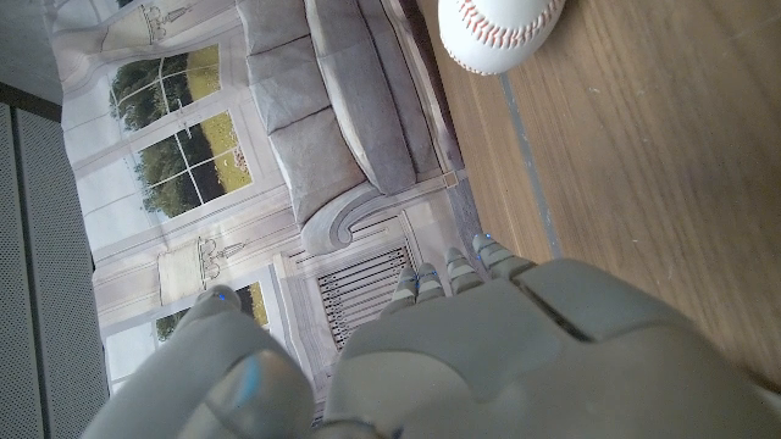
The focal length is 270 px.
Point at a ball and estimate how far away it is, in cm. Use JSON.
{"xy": [499, 31], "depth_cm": 14.5}
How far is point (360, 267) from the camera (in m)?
0.518
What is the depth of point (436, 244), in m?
0.509
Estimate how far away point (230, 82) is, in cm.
56.8
